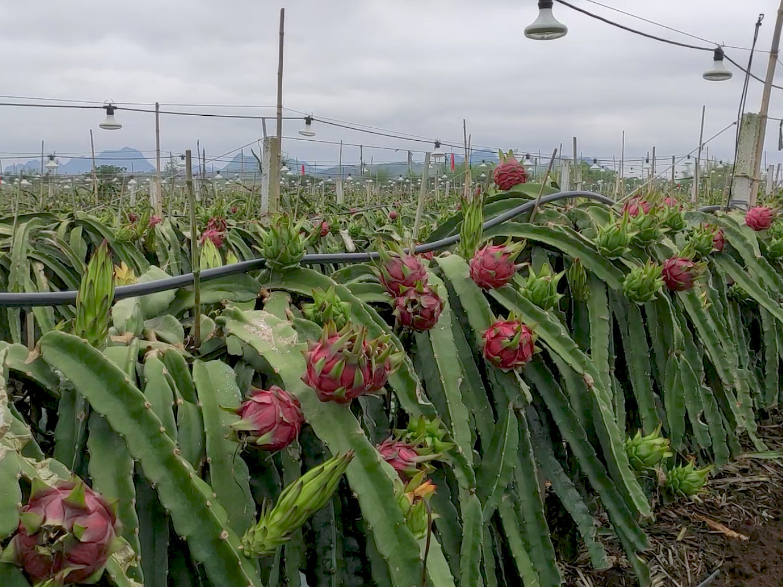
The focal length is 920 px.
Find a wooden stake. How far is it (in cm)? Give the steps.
Position in the image: (194, 252)
Edges: (188, 149), (199, 346)
Size in the image = sqrt((199 - 188)^2 + (346 - 149)^2) = 197 px
Physical size ≈ 36.7 cm
Depth = focal length * physical size / size in the image = 920 * 36.7 / 197 = 171.4 cm
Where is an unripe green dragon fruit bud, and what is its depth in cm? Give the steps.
Position in the image: (294, 506)
Edges: (245, 554), (352, 451)
Size in the image = sqrt((352 - 245)^2 + (554 - 451)^2) = 149 px
Physical size ≈ 22.5 cm
Depth = focal length * physical size / size in the image = 920 * 22.5 / 149 = 138.9 cm
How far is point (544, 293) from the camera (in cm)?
223.9
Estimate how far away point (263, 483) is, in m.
1.68
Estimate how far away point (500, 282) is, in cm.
215.9
